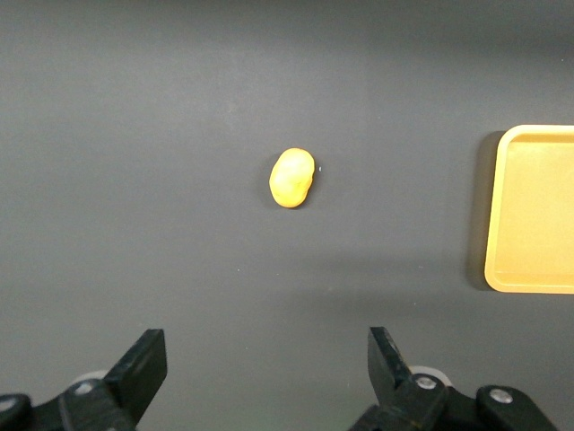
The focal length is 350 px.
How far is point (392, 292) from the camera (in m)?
0.593
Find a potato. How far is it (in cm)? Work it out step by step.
Position in the image: (293, 178)
Edge pixels: (282, 207), (301, 149)
Apparent span = √((301 − 282)² + (207 − 149)²) = 61 px
True span ≈ 9.5 cm
Depth = focal length × true span ÷ apparent span = 350 × 9.5 ÷ 61 = 54.5 cm
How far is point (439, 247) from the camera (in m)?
0.577
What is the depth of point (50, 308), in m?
0.622
